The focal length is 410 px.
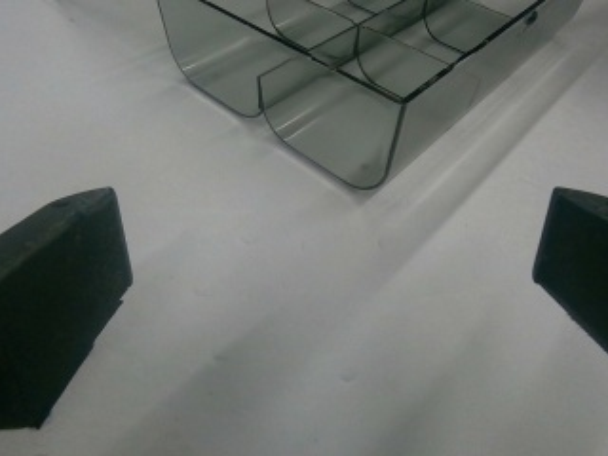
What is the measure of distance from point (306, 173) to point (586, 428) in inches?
4.70

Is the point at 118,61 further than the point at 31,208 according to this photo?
Yes

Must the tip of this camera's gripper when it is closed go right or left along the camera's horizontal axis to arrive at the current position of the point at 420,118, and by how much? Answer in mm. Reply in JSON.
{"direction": "right", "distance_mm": 32}

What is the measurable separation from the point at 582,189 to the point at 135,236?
6.82 inches

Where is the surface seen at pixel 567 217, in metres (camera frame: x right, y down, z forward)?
(0.042, -0.002, 0.064)

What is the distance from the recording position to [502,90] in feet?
0.673

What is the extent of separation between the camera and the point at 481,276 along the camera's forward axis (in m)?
0.137

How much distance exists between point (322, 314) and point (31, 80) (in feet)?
0.578

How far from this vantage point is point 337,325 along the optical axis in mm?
124

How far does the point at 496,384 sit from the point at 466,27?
21.0cm

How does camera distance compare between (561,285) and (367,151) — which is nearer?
(561,285)

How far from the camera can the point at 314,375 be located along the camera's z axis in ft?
0.378

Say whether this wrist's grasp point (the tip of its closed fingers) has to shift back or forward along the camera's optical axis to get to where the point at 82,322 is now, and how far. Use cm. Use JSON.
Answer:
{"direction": "back", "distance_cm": 4.3}

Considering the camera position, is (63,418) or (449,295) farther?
(449,295)

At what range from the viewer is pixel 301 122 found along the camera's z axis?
16.5cm

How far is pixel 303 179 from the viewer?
0.161m

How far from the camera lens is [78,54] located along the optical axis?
8.19 inches

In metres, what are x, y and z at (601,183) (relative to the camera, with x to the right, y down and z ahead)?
(0.123, -0.019, 0.167)

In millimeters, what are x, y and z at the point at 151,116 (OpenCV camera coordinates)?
(-67, -48, 181)

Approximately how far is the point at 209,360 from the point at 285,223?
54 millimetres

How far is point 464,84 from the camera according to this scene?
5.93 inches

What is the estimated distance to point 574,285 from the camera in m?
0.062

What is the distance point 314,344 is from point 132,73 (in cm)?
16.0

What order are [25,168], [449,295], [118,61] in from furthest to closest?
1. [118,61]
2. [25,168]
3. [449,295]

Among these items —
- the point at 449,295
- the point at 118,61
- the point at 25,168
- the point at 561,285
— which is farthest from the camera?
the point at 118,61

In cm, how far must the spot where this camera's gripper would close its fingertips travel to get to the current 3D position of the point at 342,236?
3.9

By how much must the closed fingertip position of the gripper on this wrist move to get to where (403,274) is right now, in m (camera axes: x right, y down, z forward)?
(0.026, 0.020, 0.029)
